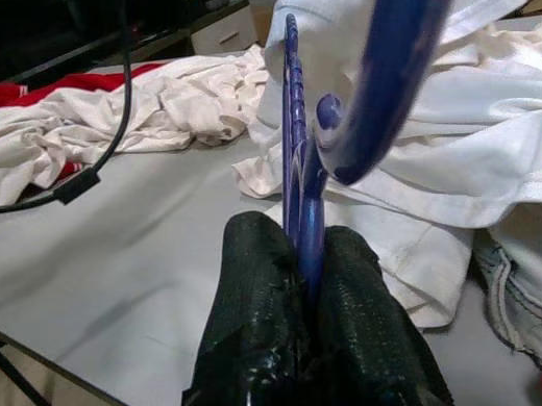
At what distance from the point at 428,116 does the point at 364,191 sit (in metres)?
0.049

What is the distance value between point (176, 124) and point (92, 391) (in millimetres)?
360

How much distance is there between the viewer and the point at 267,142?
0.344 metres

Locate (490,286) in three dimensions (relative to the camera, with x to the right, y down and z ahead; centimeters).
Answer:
(9.9, 3.8, 18.9)

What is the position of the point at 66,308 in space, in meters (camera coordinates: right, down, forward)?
(-0.158, 0.082, 0.321)

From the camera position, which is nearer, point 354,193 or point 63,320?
point 354,193

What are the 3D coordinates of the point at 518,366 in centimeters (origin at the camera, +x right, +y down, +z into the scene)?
(11.4, 7.6, 19.3)

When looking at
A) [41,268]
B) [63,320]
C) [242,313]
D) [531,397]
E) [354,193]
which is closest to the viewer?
[242,313]

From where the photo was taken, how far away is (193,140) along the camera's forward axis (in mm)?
531

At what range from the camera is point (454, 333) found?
0.702 ft

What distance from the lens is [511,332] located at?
19.2 centimetres

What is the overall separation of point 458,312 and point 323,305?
0.184 m

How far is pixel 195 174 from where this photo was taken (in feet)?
1.485

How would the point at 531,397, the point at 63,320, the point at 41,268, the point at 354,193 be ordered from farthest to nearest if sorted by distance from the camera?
1. the point at 41,268
2. the point at 63,320
3. the point at 354,193
4. the point at 531,397

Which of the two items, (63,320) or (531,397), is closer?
(531,397)

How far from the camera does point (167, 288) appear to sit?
310 mm

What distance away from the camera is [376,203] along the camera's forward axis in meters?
0.217

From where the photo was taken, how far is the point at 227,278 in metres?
0.070

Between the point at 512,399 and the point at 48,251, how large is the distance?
38.7cm

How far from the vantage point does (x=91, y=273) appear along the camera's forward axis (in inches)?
13.80

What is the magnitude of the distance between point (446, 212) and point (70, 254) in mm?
332

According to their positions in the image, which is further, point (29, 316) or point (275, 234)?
point (29, 316)

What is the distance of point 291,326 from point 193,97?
1.861ft
